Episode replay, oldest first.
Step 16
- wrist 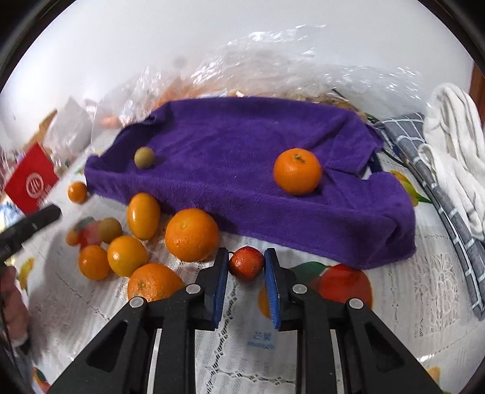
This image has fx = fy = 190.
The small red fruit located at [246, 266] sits 10 centimetres from the camera.
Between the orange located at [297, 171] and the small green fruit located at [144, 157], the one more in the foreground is the orange.
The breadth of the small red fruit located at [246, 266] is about 2 centimetres.
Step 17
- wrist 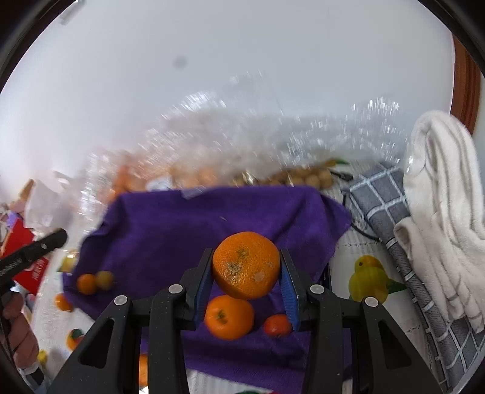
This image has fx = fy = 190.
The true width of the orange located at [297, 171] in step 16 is 4 centimetres.
